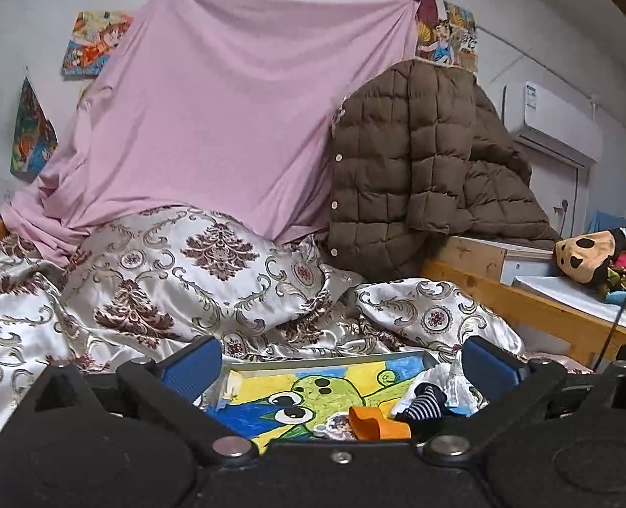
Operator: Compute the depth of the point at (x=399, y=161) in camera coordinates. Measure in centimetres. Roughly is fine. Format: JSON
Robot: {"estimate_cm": 98}
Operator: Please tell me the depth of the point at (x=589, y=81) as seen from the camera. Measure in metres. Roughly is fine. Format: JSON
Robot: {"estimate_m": 1.85}
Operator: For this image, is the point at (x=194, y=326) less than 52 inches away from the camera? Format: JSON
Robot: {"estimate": true}
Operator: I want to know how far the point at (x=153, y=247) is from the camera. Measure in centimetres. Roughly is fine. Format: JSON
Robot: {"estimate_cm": 80}
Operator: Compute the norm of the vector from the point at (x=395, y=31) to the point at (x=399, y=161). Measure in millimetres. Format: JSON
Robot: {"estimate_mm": 760}
